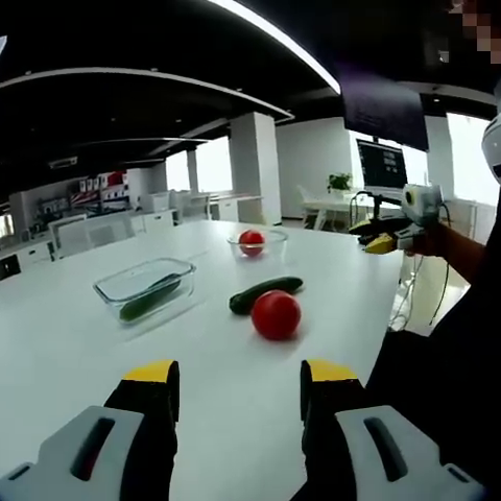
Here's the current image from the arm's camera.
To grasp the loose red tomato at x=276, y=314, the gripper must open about 70 millimetres.
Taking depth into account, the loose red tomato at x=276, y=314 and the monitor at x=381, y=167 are 945 millimetres apart.
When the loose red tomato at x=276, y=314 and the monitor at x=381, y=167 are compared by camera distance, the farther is the monitor.
